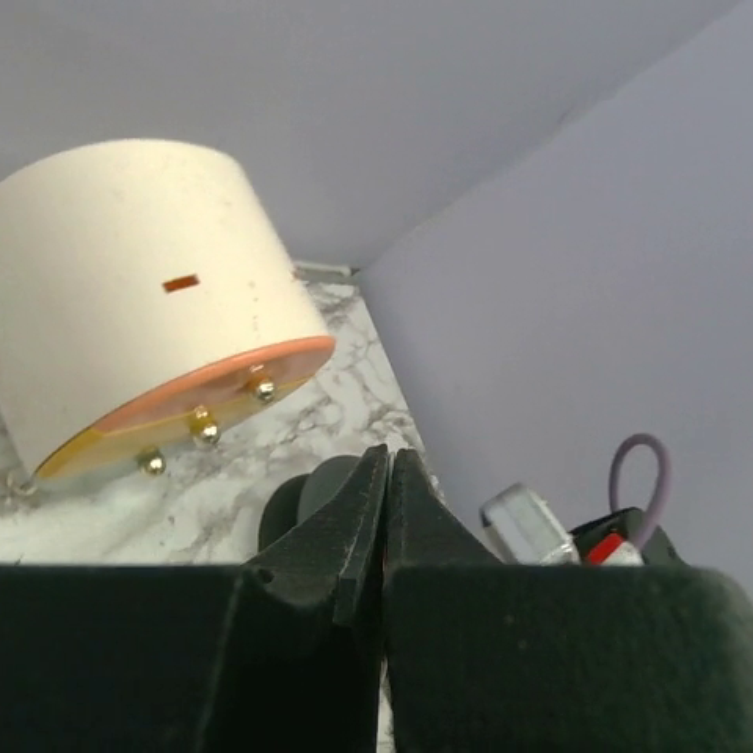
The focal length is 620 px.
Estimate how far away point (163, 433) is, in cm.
45.6
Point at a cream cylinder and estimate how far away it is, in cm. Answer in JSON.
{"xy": [127, 297], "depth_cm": 37.5}
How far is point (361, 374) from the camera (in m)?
0.923
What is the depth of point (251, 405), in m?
0.517
